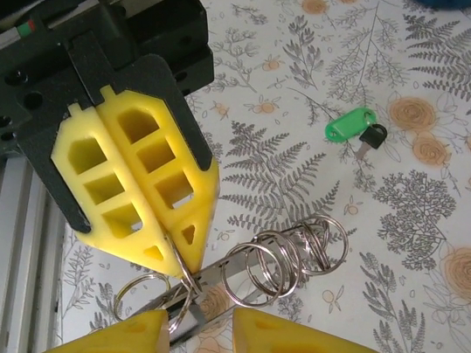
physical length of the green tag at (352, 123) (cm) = 5
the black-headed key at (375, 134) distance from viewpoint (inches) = 12
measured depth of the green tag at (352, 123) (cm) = 30
